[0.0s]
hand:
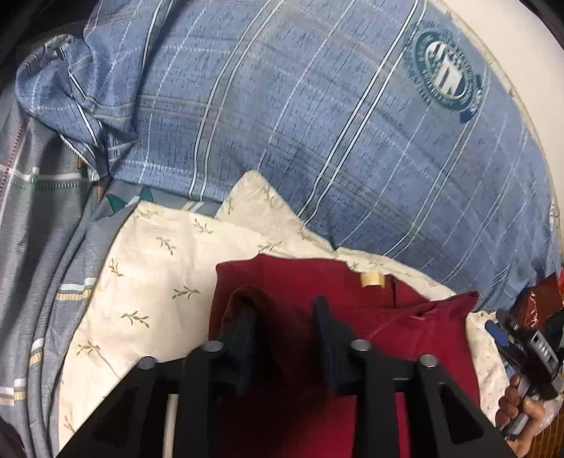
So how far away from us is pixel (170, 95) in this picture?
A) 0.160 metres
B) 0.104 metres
A
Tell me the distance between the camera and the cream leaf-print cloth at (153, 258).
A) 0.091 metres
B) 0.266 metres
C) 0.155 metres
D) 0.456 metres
C
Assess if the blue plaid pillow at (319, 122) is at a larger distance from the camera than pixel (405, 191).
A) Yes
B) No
B
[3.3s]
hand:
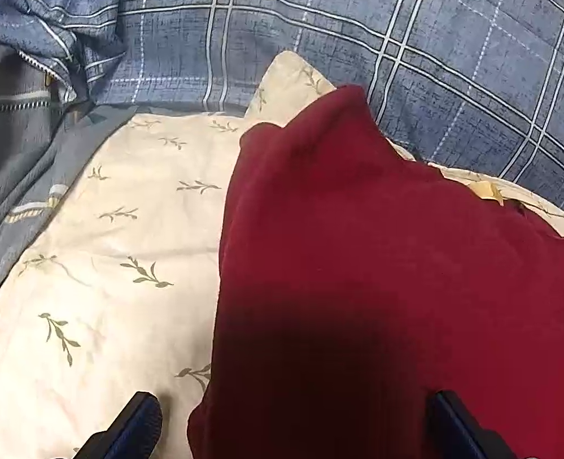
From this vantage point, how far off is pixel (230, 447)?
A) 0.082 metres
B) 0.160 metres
A
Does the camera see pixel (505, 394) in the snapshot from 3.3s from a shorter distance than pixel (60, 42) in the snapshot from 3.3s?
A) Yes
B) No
A
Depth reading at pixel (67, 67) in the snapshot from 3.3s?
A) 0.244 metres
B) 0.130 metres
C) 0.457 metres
A
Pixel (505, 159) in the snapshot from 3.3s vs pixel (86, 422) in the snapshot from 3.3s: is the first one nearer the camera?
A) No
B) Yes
A
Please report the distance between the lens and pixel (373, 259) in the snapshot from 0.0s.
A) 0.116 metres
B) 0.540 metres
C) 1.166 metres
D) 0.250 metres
D
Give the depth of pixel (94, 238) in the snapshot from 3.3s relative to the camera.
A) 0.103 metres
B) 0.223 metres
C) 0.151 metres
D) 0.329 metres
C
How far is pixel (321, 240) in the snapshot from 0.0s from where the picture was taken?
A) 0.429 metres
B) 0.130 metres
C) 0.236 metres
C
